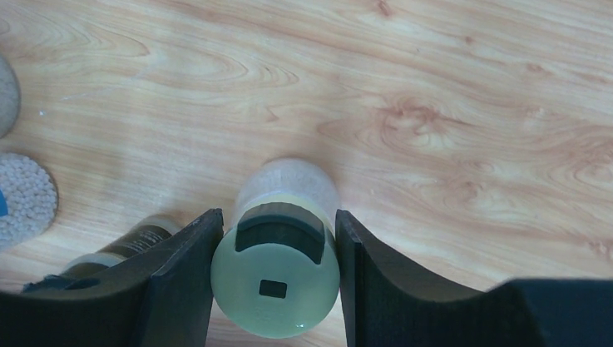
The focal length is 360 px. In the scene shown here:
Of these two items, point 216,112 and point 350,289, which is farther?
point 216,112

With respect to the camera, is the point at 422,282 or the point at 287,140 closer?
the point at 422,282

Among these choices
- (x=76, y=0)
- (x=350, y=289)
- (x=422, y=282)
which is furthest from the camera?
(x=76, y=0)

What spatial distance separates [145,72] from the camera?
218 millimetres

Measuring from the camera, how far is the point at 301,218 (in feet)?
0.41

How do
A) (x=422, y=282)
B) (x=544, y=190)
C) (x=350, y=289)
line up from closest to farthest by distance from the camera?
(x=422, y=282), (x=350, y=289), (x=544, y=190)

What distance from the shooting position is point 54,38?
0.704 ft

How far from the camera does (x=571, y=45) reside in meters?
0.22

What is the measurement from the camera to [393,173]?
9.06 inches

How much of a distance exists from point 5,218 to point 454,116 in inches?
10.46

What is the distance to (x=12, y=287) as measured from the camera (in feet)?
0.78

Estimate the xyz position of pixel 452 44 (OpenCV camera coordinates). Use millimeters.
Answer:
(89, -79, 220)

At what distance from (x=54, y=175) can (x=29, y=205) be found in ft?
0.10

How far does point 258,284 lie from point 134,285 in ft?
0.17

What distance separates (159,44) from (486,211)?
0.23 meters

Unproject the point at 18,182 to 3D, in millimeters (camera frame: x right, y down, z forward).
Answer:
(-167, 5, 199)

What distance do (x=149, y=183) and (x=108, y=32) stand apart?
3.81 inches

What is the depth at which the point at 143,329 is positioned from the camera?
7.4 cm

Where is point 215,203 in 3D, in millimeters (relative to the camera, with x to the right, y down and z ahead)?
(-59, 19, 231)

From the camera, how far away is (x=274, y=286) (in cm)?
11.6

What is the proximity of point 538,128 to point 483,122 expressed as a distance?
0.04 metres

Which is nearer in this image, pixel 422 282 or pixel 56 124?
pixel 422 282

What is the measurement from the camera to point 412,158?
0.752 feet
